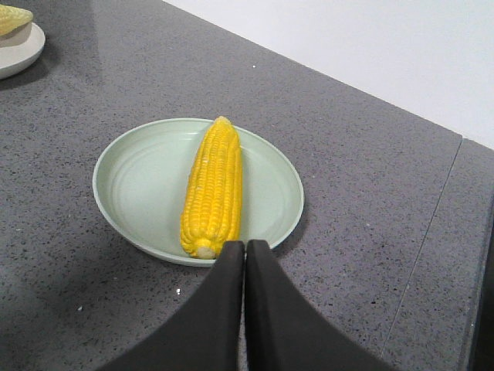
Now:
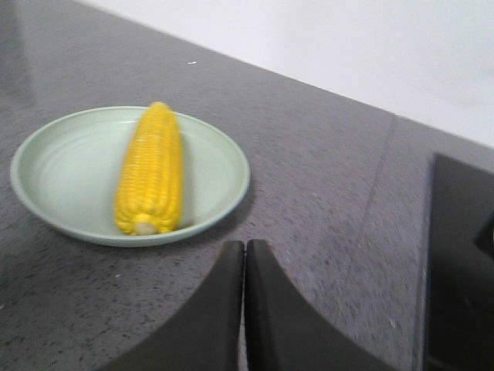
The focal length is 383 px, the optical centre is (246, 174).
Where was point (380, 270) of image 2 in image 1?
[427, 316]
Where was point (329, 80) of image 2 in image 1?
[393, 92]
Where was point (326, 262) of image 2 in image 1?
[373, 302]
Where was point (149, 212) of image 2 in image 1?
[210, 238]
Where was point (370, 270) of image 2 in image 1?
[417, 314]
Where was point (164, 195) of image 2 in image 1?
[225, 223]
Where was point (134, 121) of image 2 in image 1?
[198, 133]
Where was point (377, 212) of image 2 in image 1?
[431, 249]
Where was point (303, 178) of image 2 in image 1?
[357, 205]
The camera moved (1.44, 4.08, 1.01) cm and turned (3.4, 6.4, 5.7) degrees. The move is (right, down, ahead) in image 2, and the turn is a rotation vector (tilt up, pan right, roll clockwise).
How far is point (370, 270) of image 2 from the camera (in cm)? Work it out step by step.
Same point in image 1: (417, 314)
Lens distortion: small
Without the rotation = (417, 314) rotated by (-3.4, -6.4, -5.7) degrees = (385, 318)
Disparity in y = 318 - 270 = 48 px
Pixels from centre = 318 - 174 = 144 px
Depth = (focal length * move down - pixels from centre * move ahead) / disparity = (383 * 4.08 - 144 * 1.01) / 48 = (1562.64 - 145.44) / 48 = 1417.2 / 48 = 29.5 cm
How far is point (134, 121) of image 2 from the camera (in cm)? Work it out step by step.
Same point in image 1: (198, 133)
Lens distortion: small
Without the rotation = (198, 133) rotated by (-3.4, -6.4, -5.7) degrees = (151, 162)
Disparity in y = 162 - 121 = 41 px
Pixels from centre = 162 - 174 = -12 px
Depth = (focal length * move down - pixels from centre * move ahead) / disparity = (383 * 4.08 - (-12) * 1.01) / 41 = (1562.64 - (-12.12)) / 41 = 1574.76 / 41 = 38.4 cm
